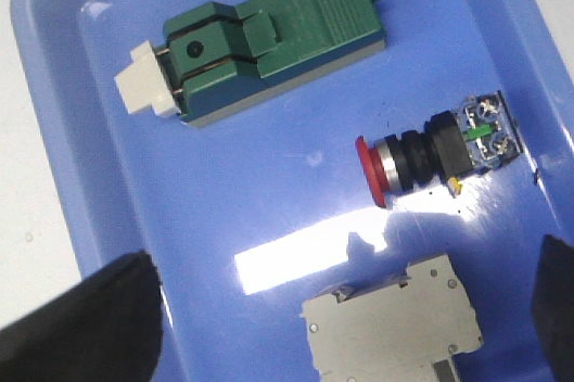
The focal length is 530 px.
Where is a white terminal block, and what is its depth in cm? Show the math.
Position in the image: (395, 344)
Edge pixels: (320, 380), (480, 325)
Size in pixels = sqrt((480 - 320)^2 + (380 - 325)^2) = 169 px
Actual size: about 7.6 cm
Distance from the camera = focal length * actual size / size in pixels = 530 * 7.6 / 169 = 23.8 cm
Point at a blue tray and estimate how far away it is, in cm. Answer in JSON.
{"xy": [106, 207], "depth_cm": 29.2}
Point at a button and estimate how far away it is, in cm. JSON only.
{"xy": [432, 150], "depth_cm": 25.6}
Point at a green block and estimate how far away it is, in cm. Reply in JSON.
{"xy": [269, 33], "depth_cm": 27.3}
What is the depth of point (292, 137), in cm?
29.8
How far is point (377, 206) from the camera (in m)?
0.29
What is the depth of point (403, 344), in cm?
24.1
